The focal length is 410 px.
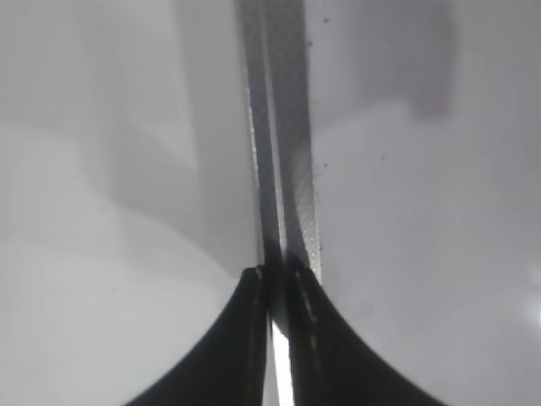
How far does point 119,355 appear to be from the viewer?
0.481 ft

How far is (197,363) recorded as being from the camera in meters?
0.073

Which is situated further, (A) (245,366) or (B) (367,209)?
(B) (367,209)

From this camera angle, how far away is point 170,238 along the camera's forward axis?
136 mm

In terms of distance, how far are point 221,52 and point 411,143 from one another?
2.57 inches

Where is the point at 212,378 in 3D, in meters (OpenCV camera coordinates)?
(-0.009, 0.031, 0.068)

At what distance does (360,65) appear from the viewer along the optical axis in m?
0.127

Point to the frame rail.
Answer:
(283, 152)

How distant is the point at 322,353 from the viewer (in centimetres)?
7.6

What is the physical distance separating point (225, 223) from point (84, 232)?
44mm

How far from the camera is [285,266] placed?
0.447 ft

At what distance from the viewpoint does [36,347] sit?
0.143 metres

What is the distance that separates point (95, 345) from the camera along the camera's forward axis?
145 millimetres

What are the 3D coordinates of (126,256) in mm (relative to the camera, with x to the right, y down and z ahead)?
(-47, 22, 137)

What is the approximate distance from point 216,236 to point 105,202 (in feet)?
0.120

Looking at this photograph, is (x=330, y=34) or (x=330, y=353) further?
(x=330, y=34)

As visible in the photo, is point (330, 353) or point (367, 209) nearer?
point (330, 353)
